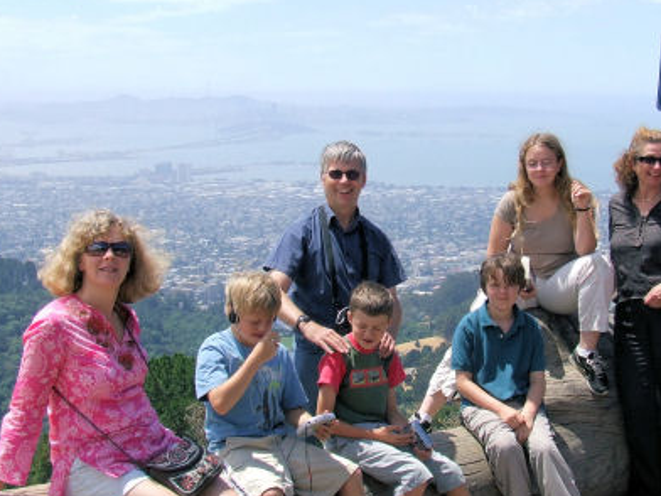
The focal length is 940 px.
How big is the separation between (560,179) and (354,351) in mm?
1665

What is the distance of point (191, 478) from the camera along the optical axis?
12.0 feet

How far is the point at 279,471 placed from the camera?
4.09 meters

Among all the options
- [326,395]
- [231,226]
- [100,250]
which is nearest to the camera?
[100,250]

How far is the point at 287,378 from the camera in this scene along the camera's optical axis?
4.33 meters

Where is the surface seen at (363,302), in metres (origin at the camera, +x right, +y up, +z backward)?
(0.16, -0.26, -4.48)

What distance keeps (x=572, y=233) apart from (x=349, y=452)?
1.89 m

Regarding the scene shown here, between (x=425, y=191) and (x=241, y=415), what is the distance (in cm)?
7439

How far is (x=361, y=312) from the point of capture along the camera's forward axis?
14.7 feet

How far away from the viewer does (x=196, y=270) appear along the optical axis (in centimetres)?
6019

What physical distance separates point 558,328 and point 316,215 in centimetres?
171

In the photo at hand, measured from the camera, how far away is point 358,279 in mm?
4959

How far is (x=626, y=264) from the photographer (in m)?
5.15

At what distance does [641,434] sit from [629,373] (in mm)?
356

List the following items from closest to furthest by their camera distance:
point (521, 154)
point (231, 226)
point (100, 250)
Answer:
point (100, 250), point (521, 154), point (231, 226)

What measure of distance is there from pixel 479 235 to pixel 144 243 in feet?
160

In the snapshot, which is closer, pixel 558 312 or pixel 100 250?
pixel 100 250

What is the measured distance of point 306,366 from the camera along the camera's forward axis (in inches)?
193

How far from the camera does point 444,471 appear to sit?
456cm

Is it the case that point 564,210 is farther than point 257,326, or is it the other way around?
point 564,210

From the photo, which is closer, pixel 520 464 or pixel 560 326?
pixel 520 464

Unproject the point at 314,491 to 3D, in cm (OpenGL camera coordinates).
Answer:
(-7, -110, -422)

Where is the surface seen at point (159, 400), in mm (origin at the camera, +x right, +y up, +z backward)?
(-4452, -3994, -24746)
